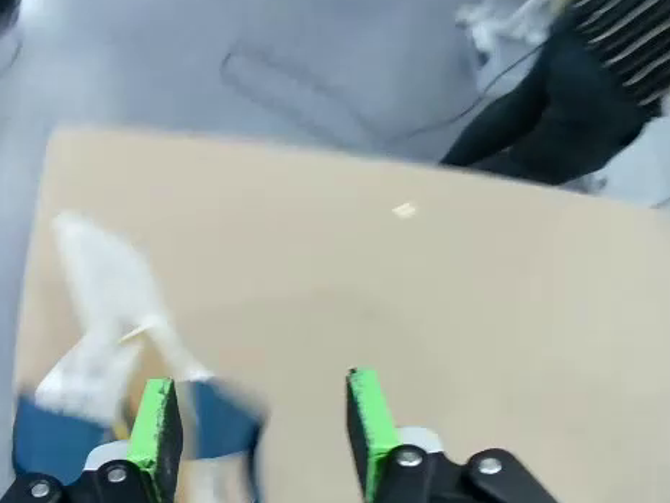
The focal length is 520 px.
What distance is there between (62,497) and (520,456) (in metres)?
0.600

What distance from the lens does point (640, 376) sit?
667 mm

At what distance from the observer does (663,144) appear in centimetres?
164.1

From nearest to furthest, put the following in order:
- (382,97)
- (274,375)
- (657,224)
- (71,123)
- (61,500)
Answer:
(61,500)
(274,375)
(657,224)
(71,123)
(382,97)

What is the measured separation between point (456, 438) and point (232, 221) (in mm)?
355

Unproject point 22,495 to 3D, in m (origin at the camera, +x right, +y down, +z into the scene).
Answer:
(-0.062, 0.048, 0.082)

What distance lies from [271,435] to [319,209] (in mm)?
258

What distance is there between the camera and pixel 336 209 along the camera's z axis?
0.604 meters

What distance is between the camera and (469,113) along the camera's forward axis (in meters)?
1.904

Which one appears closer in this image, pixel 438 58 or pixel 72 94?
pixel 72 94

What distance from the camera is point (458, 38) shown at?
203.8 cm

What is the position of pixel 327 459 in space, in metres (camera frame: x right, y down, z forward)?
(-0.006, 0.218, 0.517)

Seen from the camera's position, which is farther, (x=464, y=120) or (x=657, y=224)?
(x=464, y=120)

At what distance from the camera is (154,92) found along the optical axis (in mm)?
1573

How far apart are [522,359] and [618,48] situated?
0.662 m

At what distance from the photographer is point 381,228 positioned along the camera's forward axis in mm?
614

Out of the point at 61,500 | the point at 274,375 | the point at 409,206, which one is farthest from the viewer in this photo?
the point at 409,206

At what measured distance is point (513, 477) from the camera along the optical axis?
9.5cm

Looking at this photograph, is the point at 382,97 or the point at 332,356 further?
the point at 382,97

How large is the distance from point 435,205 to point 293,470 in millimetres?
360

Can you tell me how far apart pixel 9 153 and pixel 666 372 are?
176.1 centimetres

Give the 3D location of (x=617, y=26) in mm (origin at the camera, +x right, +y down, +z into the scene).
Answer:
(548, -437, 842)

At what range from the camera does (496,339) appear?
613 millimetres
